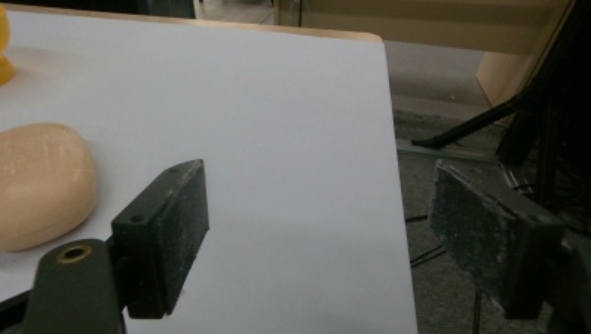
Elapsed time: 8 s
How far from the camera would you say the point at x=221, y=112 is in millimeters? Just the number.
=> 245
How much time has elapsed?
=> 8 seconds
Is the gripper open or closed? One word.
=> Open
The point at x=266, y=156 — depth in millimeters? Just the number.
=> 202
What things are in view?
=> Tan rounded object, yellow object, white-topped table, gripper, cables
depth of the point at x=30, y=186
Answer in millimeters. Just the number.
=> 148
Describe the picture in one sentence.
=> A dark two-fingered gripper is held over the edge of a white-topped table, with a smooth tan object and part of a yellow object on the left.
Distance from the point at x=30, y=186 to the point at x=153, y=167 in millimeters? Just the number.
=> 60
